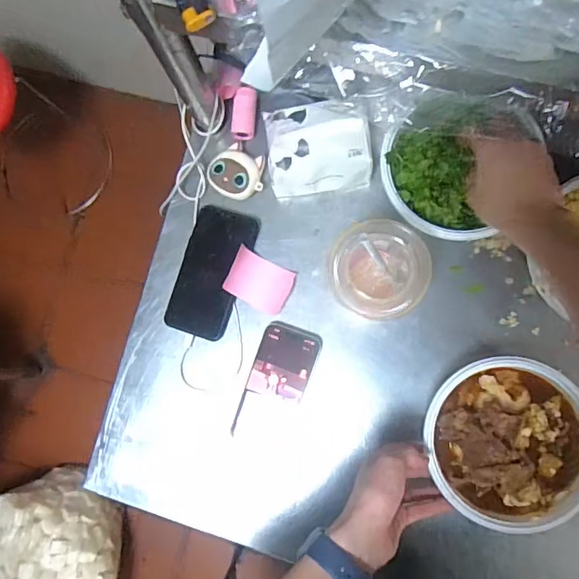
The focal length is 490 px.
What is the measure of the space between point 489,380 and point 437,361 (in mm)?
68

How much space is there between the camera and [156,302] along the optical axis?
2.046ft

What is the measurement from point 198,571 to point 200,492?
3.095 ft

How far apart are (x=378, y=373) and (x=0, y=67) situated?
1119 millimetres

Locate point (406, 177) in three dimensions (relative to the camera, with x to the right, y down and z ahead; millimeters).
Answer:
(134, -128, 562)

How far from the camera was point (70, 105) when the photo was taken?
4.843 ft

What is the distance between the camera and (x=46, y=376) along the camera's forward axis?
151.5 cm

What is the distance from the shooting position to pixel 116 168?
1.61 m

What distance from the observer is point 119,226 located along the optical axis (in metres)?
1.65

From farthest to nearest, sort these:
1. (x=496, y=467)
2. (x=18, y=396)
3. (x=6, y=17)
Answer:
(x=6, y=17) → (x=18, y=396) → (x=496, y=467)

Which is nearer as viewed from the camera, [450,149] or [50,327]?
[450,149]

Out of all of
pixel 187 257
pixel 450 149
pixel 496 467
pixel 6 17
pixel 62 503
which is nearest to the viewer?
pixel 496 467

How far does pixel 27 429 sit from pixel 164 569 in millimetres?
585

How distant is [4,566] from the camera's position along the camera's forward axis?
3.764 ft

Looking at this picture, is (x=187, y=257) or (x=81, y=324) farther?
(x=81, y=324)

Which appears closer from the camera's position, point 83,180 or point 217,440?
point 217,440

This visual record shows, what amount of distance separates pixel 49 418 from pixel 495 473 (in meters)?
1.43

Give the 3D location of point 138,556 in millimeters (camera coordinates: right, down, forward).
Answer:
(-411, 724, 1342)

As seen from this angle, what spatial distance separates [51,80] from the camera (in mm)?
1425

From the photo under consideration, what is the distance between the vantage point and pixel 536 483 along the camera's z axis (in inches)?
20.13

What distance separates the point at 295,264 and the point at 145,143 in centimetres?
131.1

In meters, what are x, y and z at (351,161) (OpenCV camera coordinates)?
(0.071, -0.146, 0.563)

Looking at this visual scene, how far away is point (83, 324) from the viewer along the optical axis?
1.59m
